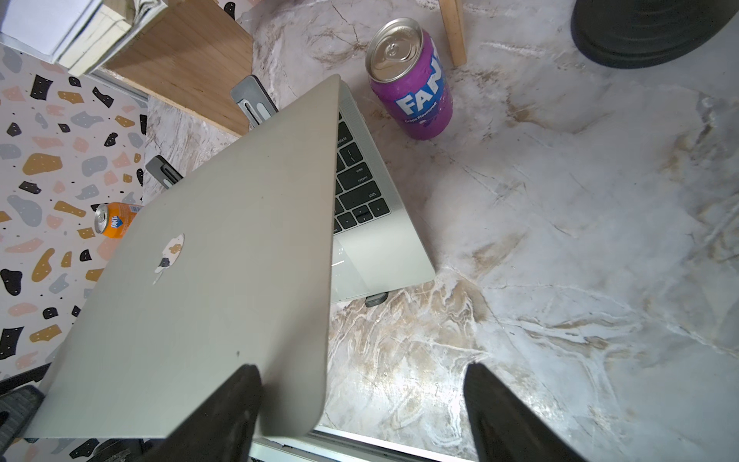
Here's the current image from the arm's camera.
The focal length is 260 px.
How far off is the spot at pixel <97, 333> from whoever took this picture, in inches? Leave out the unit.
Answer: 8.3
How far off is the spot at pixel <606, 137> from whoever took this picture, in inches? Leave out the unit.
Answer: 9.6
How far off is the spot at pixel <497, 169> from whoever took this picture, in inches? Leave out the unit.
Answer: 11.2
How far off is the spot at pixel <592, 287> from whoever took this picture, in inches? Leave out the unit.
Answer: 9.3
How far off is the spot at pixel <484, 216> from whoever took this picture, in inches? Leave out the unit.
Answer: 11.2
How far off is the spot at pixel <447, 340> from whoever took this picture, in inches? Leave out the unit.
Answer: 11.4
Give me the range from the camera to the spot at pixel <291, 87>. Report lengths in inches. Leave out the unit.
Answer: 17.4
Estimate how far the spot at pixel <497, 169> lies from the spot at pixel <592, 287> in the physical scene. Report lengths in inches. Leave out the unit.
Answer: 5.3
